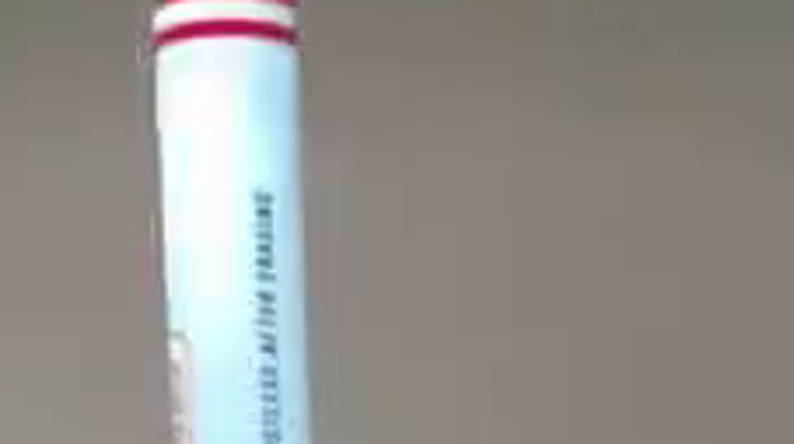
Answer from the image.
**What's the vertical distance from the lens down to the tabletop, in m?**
0.523 metres

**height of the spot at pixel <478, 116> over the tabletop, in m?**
0.000 metres

